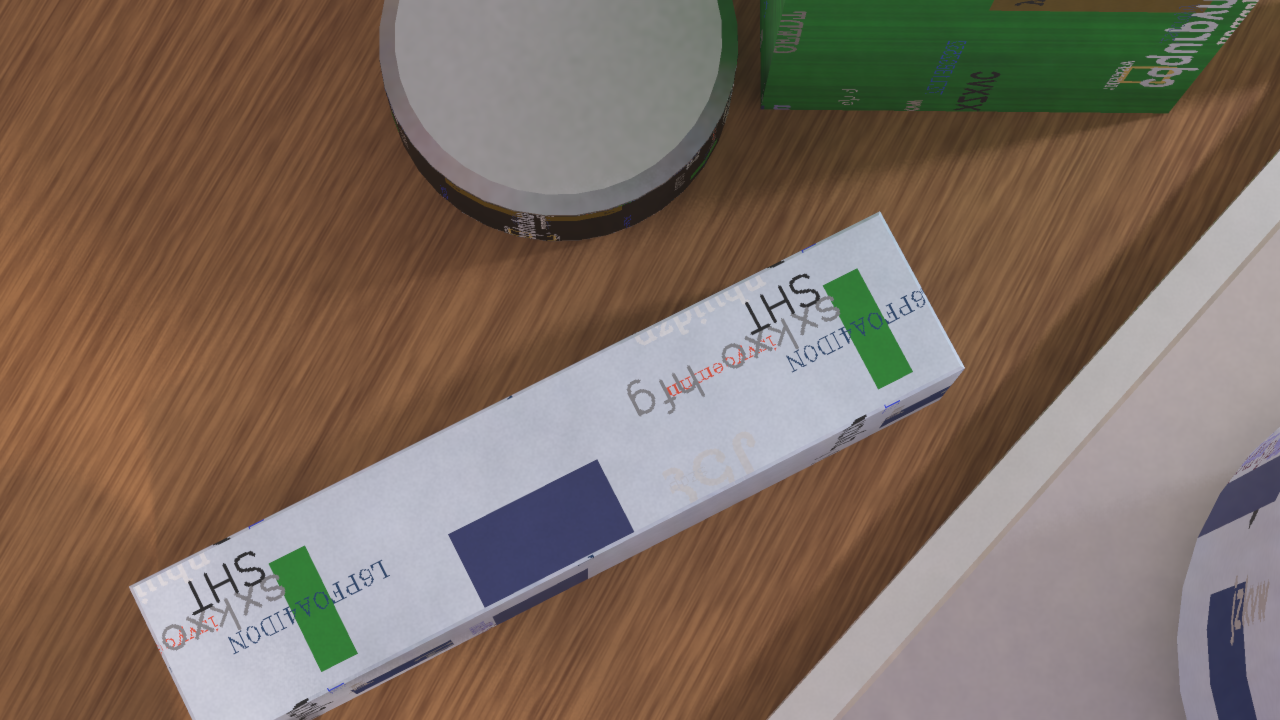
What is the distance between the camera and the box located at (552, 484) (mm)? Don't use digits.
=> five hundred sixty-six millimetres
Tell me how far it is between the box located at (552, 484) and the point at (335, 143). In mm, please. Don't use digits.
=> one hundred fifteen millimetres
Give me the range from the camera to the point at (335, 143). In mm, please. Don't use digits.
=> six hundred twenty-six millimetres
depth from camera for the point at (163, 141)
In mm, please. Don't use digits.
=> six hundred twenty-five millimetres
